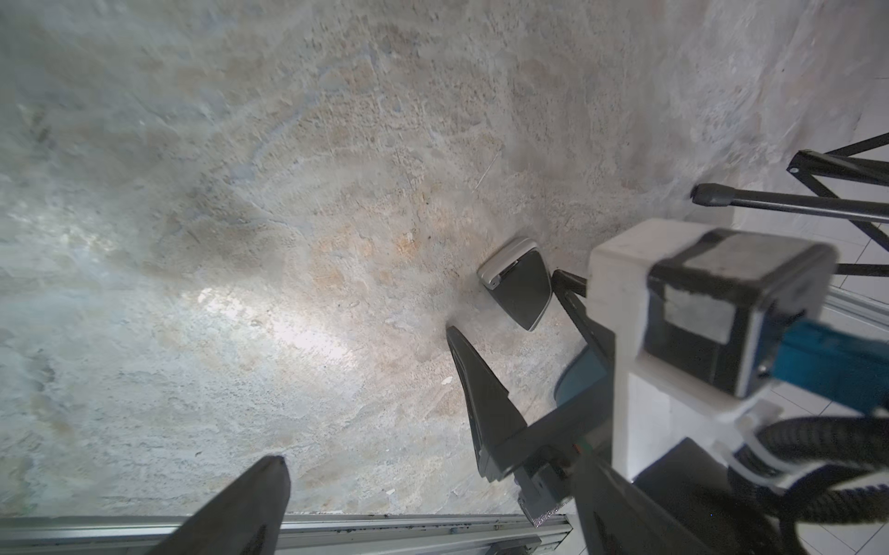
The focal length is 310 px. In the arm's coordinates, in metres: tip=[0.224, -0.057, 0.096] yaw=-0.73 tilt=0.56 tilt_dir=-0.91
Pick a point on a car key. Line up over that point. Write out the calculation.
Car key: pixel (522, 283)
Going straight down, the gripper lands at: (344, 315)
Offset right in the picture ≈ 0.107 m
Offset up in the picture ≈ -0.007 m (as if seen from straight overhead; perspective puts the point's pixel above the landing spot)
Picture right, in the arm's axes = (cos(yaw), sin(yaw)) = (cos(-0.73), sin(-0.73)) = (0.745, -0.667)
Picture up, in the arm's axes = (-sin(yaw), cos(yaw)) = (0.667, 0.745)
Move = offset right × picture right + offset up × picture up = 0.107 × (0.745, -0.667) + (-0.007) × (0.667, 0.745) = (0.075, -0.077) m
New position = tip + move = (0.224, -0.057) + (0.075, -0.077) = (0.299, -0.134) m
Distance to move = √(0.075² + (-0.077)²) = 0.107 m
Already lined up (within 0.02 m)? 0.107 ≥ 0.02, so no
